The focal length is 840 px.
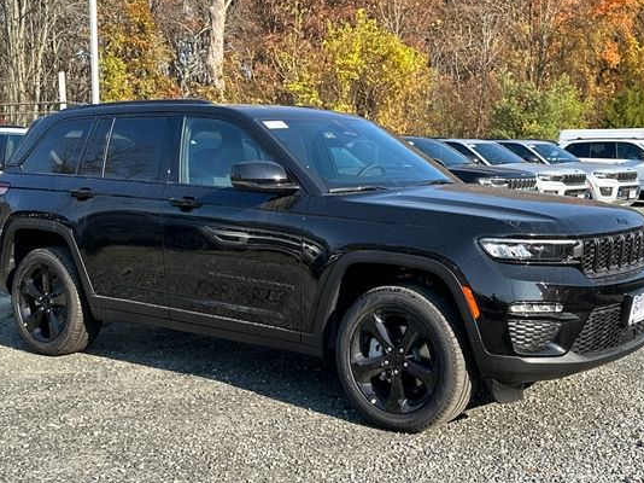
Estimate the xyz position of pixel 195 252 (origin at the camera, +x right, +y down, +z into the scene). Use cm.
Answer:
(-80, 7, 529)

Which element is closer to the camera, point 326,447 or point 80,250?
point 326,447

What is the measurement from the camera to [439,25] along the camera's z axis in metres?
38.0

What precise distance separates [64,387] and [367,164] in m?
2.45

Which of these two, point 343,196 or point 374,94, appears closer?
point 343,196

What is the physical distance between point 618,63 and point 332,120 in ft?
151

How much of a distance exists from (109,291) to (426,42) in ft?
111

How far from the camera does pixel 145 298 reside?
5648 mm

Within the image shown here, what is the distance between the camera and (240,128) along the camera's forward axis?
5319 millimetres

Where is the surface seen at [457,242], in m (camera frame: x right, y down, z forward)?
(0.70, 0.00, 4.33)

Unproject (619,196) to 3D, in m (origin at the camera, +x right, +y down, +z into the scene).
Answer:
(6.28, -0.96, 17.65)

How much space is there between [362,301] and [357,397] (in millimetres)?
535

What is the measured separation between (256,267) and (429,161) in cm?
170

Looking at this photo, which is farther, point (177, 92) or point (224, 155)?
point (177, 92)

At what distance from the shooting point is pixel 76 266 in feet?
19.8

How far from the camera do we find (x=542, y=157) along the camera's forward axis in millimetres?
18266

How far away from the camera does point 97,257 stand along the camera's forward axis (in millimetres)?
5880

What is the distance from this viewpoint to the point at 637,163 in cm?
2049

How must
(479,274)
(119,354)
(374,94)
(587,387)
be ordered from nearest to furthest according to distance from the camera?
1. (479,274)
2. (587,387)
3. (119,354)
4. (374,94)

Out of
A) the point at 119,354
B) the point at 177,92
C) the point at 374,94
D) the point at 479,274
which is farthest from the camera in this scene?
the point at 177,92

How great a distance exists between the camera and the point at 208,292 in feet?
17.3

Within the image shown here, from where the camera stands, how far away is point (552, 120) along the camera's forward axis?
94.7ft

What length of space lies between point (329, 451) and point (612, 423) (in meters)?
1.63
